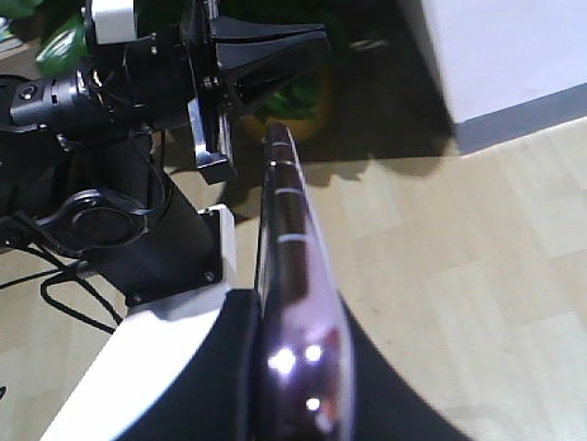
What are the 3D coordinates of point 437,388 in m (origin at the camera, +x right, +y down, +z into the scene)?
(0.273, 0.318, 1.234)

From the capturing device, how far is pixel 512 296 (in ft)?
4.225

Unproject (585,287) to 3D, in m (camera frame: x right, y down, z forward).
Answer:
(0.564, 0.129, 1.254)

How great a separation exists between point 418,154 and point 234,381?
1.525m

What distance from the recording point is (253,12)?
1173 millimetres

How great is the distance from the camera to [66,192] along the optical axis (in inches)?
16.94

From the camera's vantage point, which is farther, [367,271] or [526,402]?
[367,271]

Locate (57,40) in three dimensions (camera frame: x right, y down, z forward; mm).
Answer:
(-407, -312, 1068)

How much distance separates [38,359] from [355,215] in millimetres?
862

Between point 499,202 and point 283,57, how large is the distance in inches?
44.02

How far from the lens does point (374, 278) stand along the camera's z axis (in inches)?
55.52

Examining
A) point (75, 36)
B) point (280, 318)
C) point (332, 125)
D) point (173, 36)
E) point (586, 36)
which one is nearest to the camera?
point (280, 318)

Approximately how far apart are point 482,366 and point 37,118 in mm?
1039

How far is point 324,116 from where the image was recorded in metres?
1.669

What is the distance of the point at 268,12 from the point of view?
118.4 cm

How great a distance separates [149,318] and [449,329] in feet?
2.830

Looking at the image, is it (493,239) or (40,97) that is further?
(493,239)

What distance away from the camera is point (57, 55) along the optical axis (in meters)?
1.058

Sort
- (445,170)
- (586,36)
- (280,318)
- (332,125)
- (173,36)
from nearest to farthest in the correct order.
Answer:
(280,318) → (173,36) → (586,36) → (445,170) → (332,125)

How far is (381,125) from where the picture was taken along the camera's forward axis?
1.660 metres

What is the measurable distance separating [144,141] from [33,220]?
0.095 meters

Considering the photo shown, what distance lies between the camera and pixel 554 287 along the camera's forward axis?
1273 millimetres
